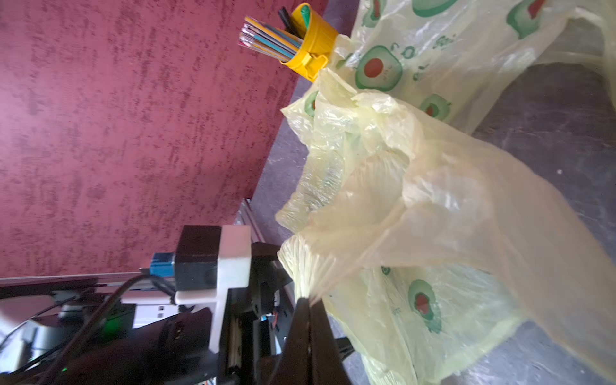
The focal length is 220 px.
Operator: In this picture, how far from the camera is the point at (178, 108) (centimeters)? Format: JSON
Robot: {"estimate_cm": 49.8}
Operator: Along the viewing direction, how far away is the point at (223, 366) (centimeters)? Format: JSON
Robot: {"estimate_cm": 15.6}
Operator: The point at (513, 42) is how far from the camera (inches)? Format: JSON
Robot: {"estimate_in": 7.6}
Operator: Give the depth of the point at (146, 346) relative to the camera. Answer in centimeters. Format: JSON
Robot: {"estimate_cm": 17.2}
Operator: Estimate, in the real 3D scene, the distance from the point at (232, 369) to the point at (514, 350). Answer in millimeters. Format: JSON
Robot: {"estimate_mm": 242}
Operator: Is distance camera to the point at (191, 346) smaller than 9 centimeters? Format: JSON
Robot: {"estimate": false}
